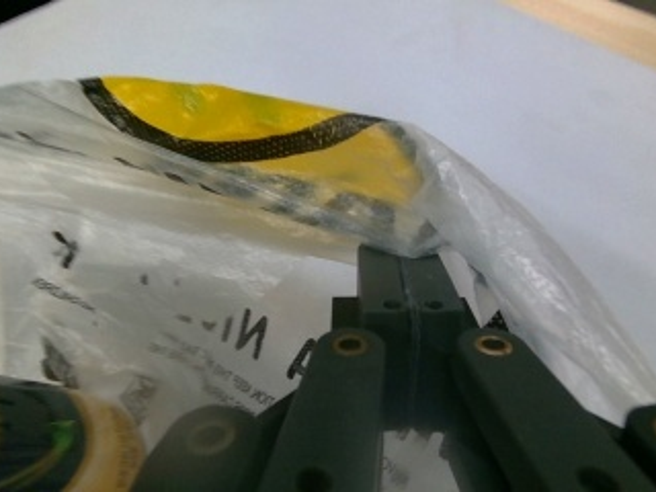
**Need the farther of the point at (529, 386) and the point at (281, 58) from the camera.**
The point at (281, 58).

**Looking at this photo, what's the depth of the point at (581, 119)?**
Approximately 0.201 meters.

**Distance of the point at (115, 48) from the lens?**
Approximately 0.318 meters.

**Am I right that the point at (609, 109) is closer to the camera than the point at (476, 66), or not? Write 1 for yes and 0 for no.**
1

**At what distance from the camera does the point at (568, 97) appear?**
Approximately 0.210 meters.

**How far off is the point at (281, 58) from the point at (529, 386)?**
Approximately 0.257 meters.

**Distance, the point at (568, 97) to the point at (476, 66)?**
Approximately 0.051 meters.

